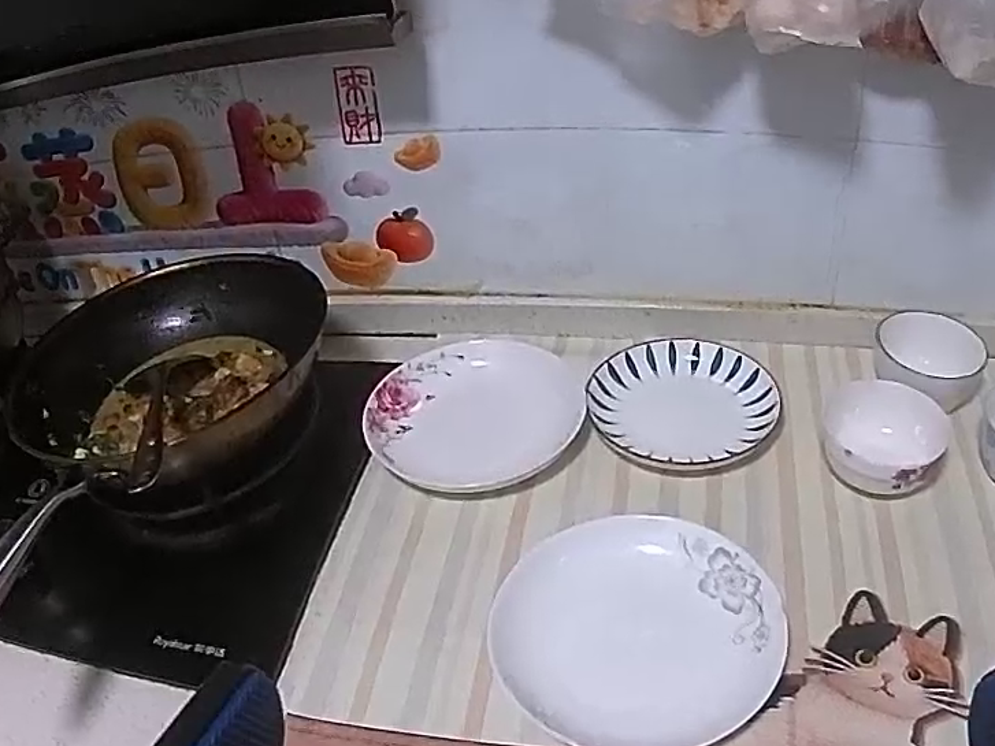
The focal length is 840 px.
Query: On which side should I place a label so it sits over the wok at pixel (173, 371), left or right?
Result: Left
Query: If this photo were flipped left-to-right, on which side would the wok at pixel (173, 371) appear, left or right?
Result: Right
